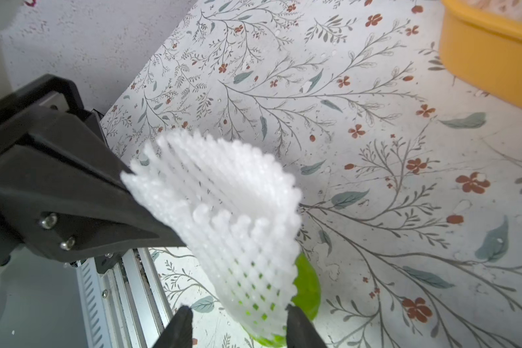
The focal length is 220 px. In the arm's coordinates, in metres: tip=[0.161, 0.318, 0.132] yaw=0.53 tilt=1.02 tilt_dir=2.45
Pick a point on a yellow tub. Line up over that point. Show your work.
Yellow tub: pixel (500, 68)
Where the gripper would land: (307, 317)
Offset right in the picture ≈ 0.161 m
Offset up in the picture ≈ 0.144 m
Picture right, in the arm's axes = (cos(yaw), sin(yaw)) = (cos(0.53), sin(0.53)) = (0.863, 0.506)
Picture up, in the arm's axes = (-sin(yaw), cos(yaw)) = (-0.506, 0.863)
Move = offset right × picture right + offset up × picture up = 0.161 × (0.863, 0.506) + 0.144 × (-0.506, 0.863) = (0.066, 0.206) m
Target = tip + move = (0.161, 0.318) + (0.066, 0.206) = (0.227, 0.524) m
Length of the move = √(0.066² + 0.206²) = 0.216 m
Lined up to begin with (within 0.02 m)? 0.216 ≥ 0.02, so no
